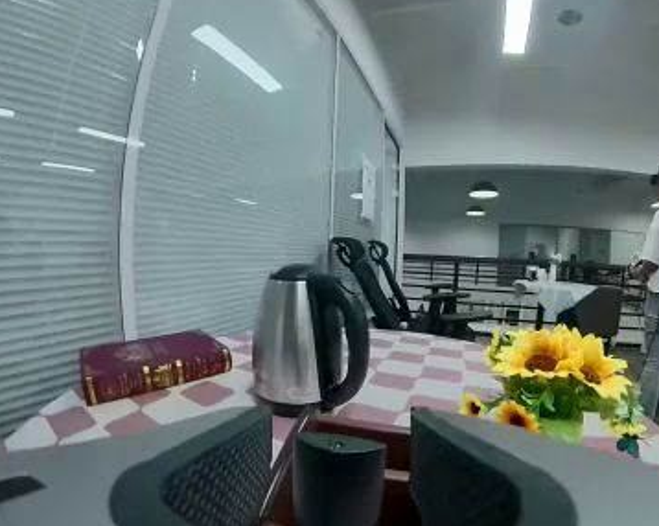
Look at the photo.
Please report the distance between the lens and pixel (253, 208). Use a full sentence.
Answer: The distance between the camera and pixel (253, 208) comes out to 96.4 centimeters.
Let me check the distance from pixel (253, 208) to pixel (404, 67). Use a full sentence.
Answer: A straight line from pixel (253, 208) to pixel (404, 67) would be 328.4 centimeters long.
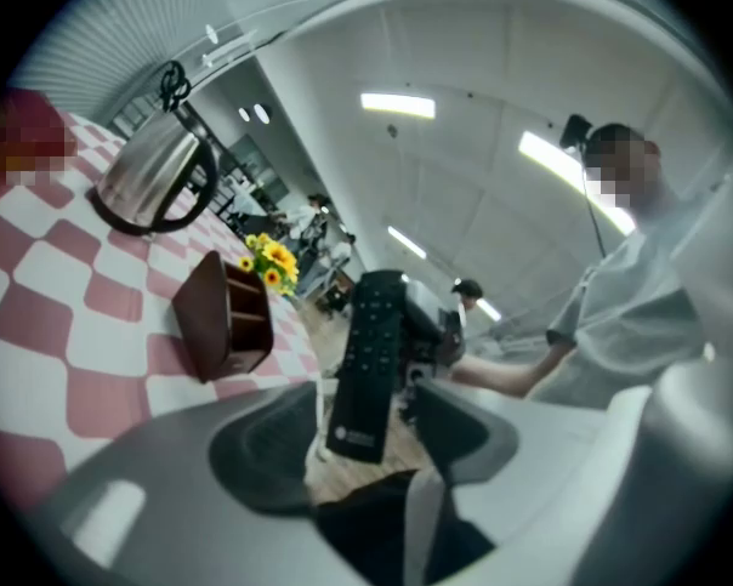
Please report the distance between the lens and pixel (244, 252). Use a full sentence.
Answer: The distance between the camera and pixel (244, 252) comes out to 67.1 centimeters.
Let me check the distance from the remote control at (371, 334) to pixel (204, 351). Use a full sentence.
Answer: A straight line from the remote control at (371, 334) to pixel (204, 351) would be 23.0 centimeters long.
